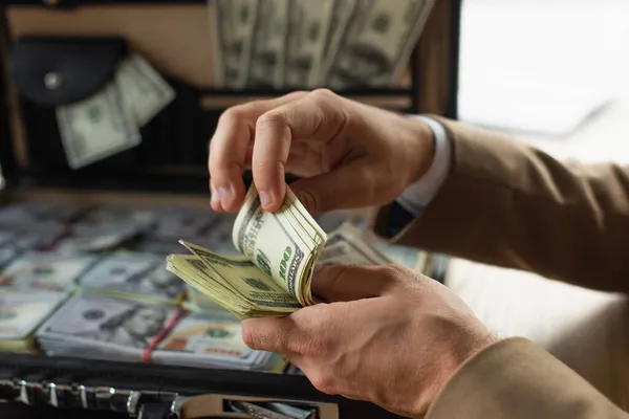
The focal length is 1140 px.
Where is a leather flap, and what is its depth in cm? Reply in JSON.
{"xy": [64, 67], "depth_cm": 110.3}
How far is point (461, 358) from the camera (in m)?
0.693
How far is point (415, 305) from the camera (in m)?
0.713
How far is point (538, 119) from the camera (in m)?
1.391
